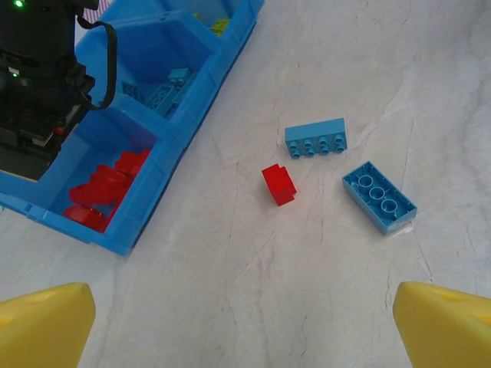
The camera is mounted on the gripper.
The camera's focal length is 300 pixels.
How far is the blue tray at (146, 206) from where the picture was taken?
a. 36.0 cm
b. 13.2 cm
c. 59.2 cm
d. 21.8 cm
a. 36.0 cm

What is the distance that the fingertips are from the stray red lego at (278, 184)?
a. 5.1 cm
b. 10.6 cm
c. 46.1 cm
d. 22.1 cm
d. 22.1 cm

Looking at the image, how far left or right of the fingertips is the blue tray at (146, 206)?
a. 11.3 cm to the right
b. 11.3 cm to the left
b. 11.3 cm to the left

